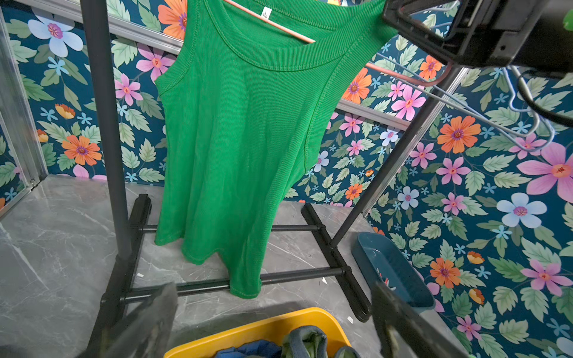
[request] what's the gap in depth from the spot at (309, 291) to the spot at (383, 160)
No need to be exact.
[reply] The additional distance from the camera to the spot at (383, 160), beyond the spot at (309, 291), is 33cm.
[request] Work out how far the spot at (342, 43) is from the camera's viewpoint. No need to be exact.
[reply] By my estimate, the spot at (342, 43) is 22cm from the camera.
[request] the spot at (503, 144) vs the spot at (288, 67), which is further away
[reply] Measured from the camera, the farther of the spot at (503, 144) and the spot at (288, 67) is the spot at (503, 144).
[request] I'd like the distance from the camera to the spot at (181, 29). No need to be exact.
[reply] The camera is separated from the spot at (181, 29) by 46cm.
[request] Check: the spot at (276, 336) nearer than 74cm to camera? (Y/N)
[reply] Y
